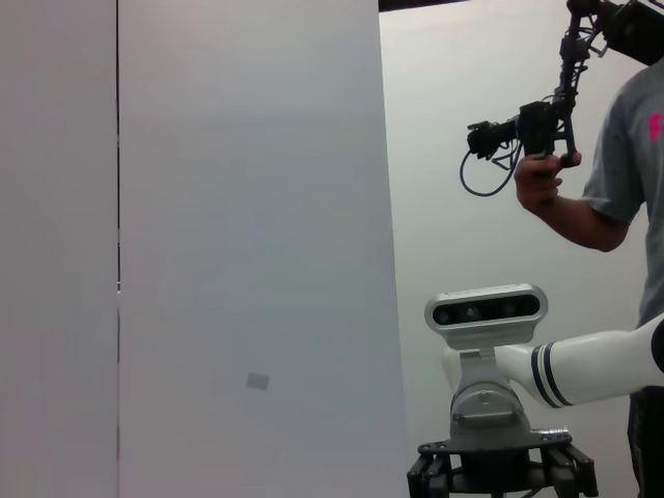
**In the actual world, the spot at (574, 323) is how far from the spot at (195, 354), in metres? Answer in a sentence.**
The straight-line distance between the spot at (574, 323) and the spot at (195, 354) is 1.67 metres.

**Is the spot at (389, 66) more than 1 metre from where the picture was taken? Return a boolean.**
true

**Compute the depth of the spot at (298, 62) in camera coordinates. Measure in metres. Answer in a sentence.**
Relative to the camera, the spot at (298, 62) sits at a depth of 0.91 metres.

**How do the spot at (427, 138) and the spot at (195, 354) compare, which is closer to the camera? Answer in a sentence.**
In this photo, of the spot at (427, 138) and the spot at (195, 354), the one closer to the camera is the spot at (195, 354).

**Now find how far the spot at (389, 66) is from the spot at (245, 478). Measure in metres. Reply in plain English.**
Straight-line distance, the spot at (245, 478) to the spot at (389, 66): 1.89 metres.

